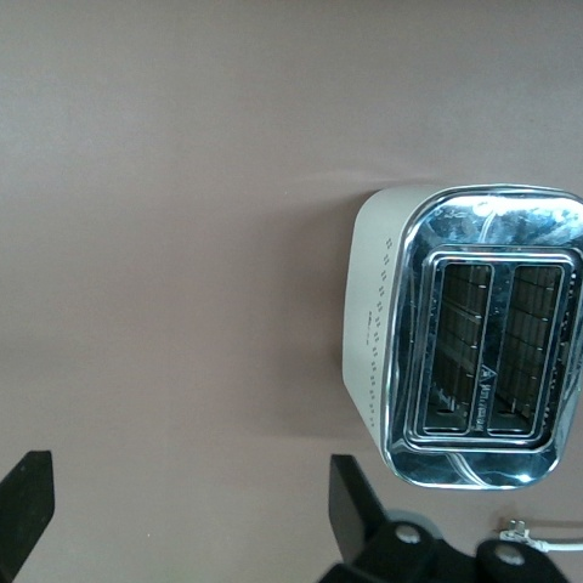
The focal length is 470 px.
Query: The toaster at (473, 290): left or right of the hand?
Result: Right, I think.
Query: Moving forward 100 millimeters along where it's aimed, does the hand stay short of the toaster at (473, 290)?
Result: Yes.
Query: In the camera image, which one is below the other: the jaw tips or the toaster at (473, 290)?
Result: The jaw tips appear below the toaster at (473, 290) in the camera image.
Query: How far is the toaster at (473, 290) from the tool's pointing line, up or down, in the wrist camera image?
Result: Go 38 millimeters up.
